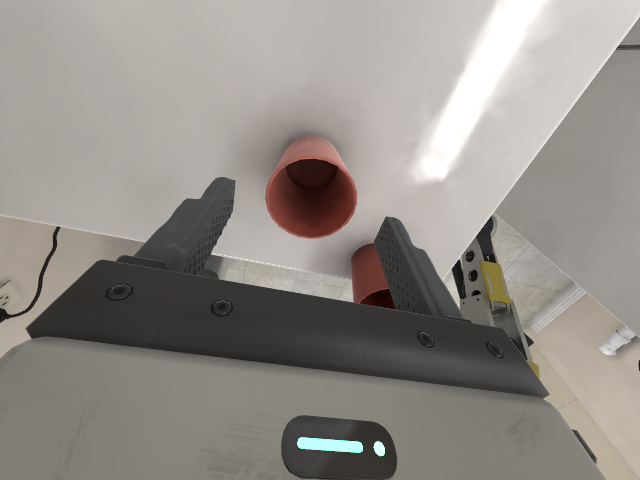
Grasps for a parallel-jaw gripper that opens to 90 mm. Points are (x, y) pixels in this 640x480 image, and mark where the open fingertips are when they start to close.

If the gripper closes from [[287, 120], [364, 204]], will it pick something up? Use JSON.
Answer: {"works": true}

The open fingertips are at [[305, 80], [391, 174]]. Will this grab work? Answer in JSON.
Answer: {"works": false, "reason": "slips"}

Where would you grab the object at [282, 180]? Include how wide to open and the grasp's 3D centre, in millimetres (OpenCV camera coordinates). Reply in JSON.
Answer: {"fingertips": [[263, 166], [359, 168]], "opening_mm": 82, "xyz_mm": [-7, -61, 219]}

